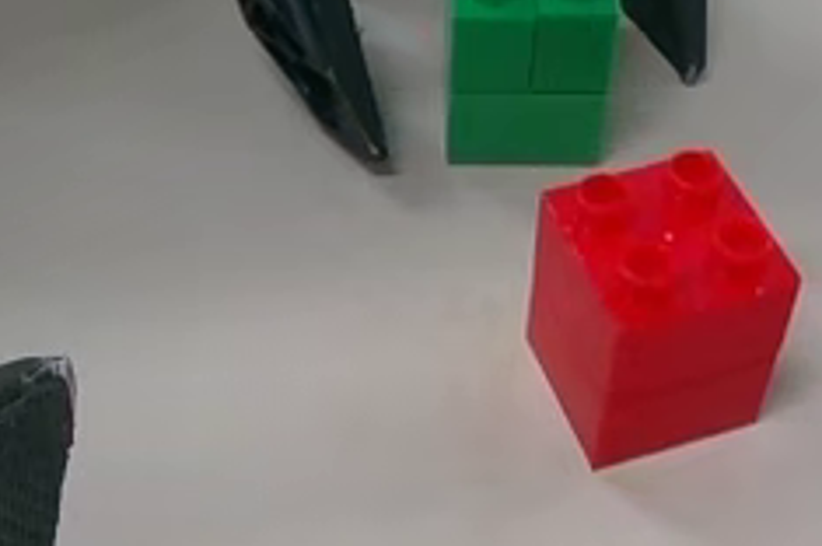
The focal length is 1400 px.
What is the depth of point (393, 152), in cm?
28.3
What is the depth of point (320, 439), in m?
0.24
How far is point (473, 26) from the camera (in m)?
0.25
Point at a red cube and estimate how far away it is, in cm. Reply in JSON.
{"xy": [662, 299], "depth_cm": 20.9}
